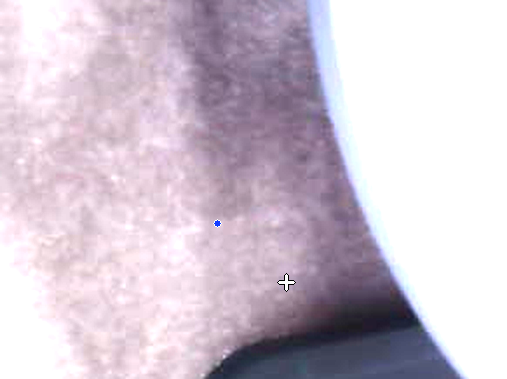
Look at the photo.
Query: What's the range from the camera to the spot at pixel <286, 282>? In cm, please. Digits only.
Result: 19.4
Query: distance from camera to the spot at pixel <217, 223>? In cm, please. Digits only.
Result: 18.5
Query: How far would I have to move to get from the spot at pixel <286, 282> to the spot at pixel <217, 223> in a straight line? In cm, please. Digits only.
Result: 2.4
